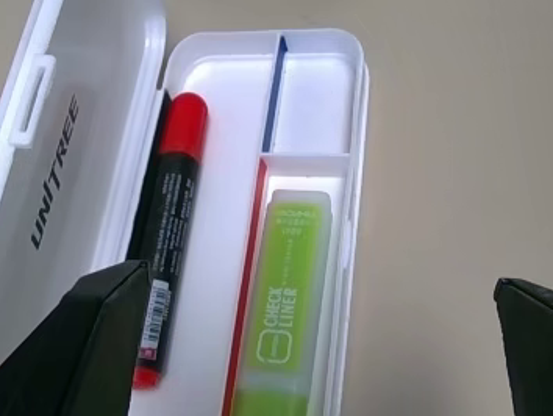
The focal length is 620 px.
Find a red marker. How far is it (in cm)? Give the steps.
Position in the image: (181, 144)
Endpoints: (142, 237), (185, 245)
Apparent size = √((185 - 142)² + (245 - 237)²) = 44 px
True size ≈ 1.7 cm
Depth = focal length × true size / apparent size = 620 × 1.7 / 44 = 24.0 cm
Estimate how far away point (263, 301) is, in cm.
22.2
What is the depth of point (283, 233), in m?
0.231
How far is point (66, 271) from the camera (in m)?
0.208
